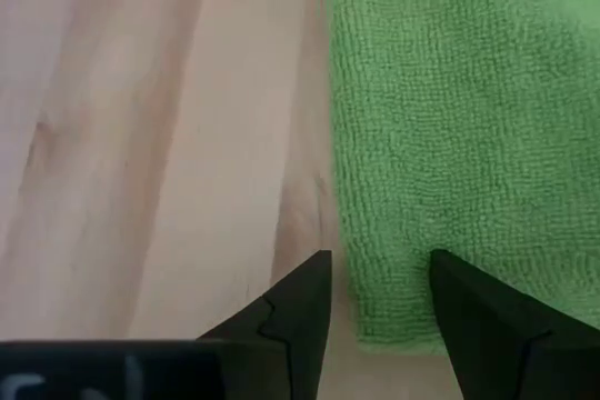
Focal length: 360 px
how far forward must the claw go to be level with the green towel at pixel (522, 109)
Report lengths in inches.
Close to 1.0 inches.
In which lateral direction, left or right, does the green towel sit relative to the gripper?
Right, I think.
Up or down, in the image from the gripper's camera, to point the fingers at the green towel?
Move the hand up.
